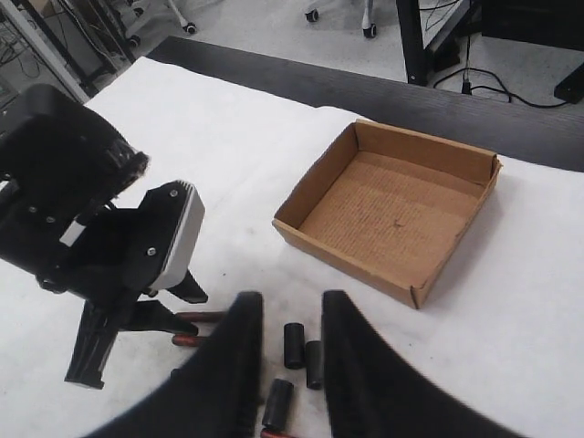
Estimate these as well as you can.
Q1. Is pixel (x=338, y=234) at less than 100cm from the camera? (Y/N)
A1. Y.

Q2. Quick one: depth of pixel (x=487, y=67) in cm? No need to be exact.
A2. 158cm.

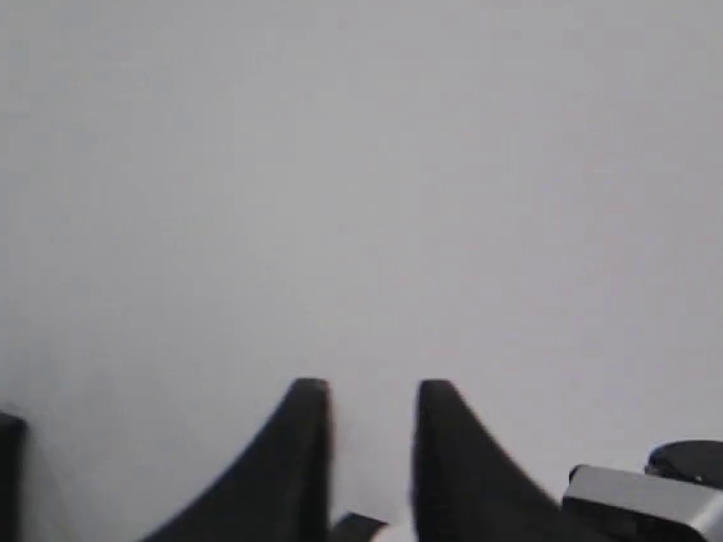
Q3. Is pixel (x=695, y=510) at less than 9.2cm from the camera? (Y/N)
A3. N.

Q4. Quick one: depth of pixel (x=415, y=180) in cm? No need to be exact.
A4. 53cm.

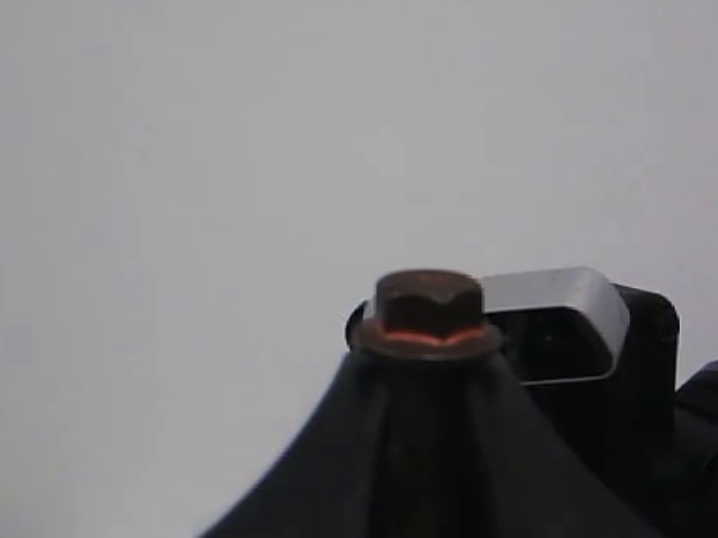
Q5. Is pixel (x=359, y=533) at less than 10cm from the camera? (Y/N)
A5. Y.

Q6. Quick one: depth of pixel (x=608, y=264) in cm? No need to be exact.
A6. 67cm.

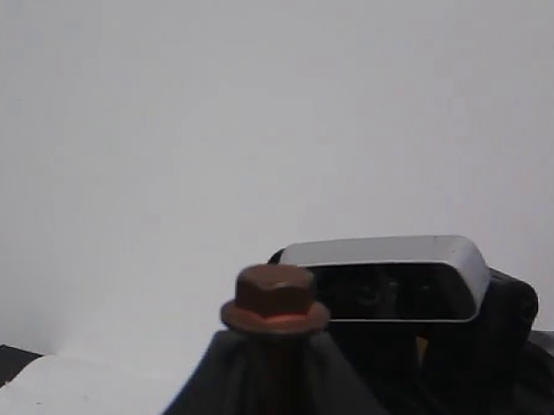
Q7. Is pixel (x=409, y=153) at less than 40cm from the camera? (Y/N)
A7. N.

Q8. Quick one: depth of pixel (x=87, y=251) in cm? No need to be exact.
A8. 75cm.

